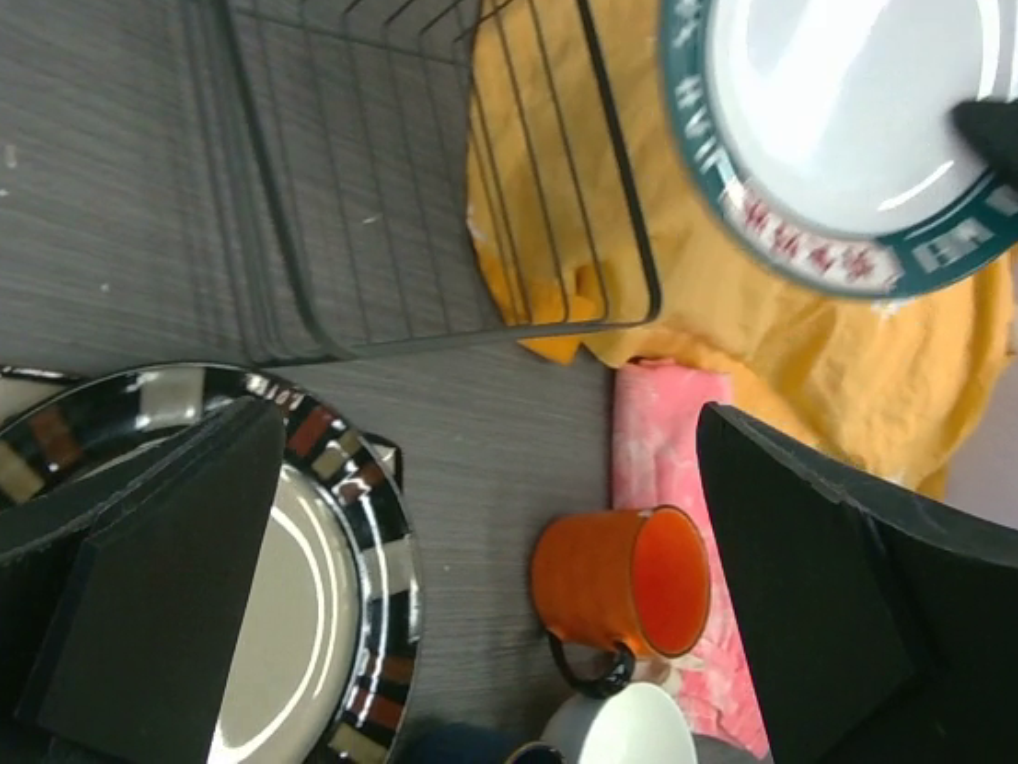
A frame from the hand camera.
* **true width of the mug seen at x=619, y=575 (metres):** 0.111
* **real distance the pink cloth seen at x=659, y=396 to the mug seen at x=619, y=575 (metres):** 0.180
